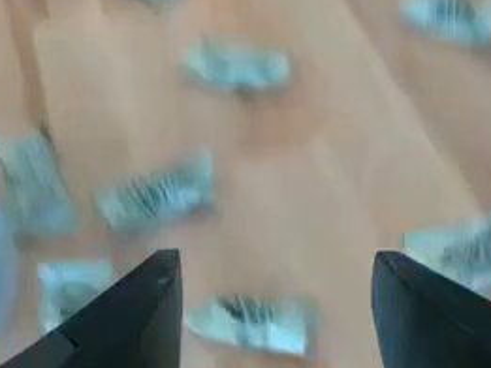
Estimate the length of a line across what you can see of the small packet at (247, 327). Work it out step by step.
Real size ≈ 2.1 cm
Edge pixels: (245, 347), (251, 297)
Apparent size = √((251 - 245)² + (347 - 297)²) = 50 px
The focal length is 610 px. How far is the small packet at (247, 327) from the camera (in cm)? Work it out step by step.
Depth = focal length · real size / apparent size = 610 · 2.1 / 50 = 25.6 cm
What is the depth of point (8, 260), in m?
0.251
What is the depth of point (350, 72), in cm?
32.1
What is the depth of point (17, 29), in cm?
36.5
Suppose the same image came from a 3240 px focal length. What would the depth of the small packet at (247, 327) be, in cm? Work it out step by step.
Depth = focal length · real size / apparent size = 3240 · 2.1 / 50 = 136.1 cm
